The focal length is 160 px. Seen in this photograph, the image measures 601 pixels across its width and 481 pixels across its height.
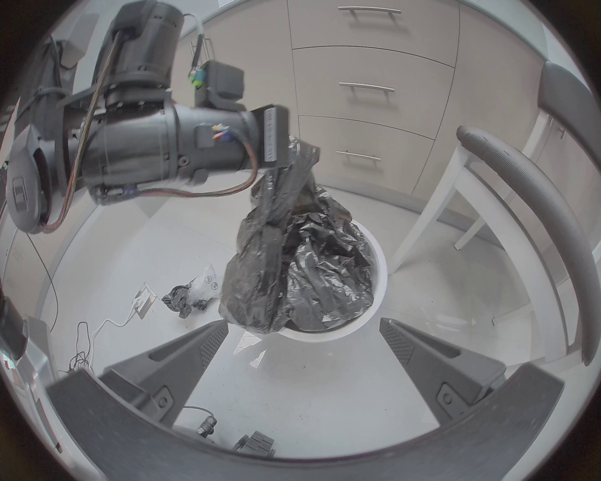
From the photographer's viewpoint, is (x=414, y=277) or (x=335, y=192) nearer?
(x=414, y=277)

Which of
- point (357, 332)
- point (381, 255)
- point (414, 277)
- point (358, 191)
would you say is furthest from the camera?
point (358, 191)

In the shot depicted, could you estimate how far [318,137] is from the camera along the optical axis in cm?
52.3

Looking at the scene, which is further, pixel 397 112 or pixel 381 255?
pixel 397 112

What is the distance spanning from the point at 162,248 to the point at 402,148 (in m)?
1.040

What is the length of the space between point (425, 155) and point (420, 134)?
71 millimetres

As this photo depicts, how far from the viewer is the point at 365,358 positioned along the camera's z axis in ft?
1.155

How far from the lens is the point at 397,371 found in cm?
31.9

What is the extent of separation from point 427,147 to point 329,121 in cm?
32.5

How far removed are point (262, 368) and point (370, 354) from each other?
289mm

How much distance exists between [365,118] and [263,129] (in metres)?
0.464

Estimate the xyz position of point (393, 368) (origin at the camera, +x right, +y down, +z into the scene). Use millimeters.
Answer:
(247, 340, 326)

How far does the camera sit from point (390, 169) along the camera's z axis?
19.68 inches

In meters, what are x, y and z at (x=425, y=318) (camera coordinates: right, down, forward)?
(0.380, 0.235, 0.388)

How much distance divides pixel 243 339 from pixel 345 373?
0.960 ft

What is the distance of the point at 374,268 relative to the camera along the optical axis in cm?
25.8

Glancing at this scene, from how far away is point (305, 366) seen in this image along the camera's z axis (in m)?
0.355

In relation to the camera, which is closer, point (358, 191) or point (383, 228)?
point (383, 228)

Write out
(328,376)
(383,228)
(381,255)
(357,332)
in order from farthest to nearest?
(383,228) → (357,332) → (328,376) → (381,255)

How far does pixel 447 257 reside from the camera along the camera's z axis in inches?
19.39

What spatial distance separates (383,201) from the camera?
0.675m

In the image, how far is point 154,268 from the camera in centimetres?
55.3

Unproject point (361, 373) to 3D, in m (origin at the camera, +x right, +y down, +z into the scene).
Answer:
(0.156, 0.342, 0.331)
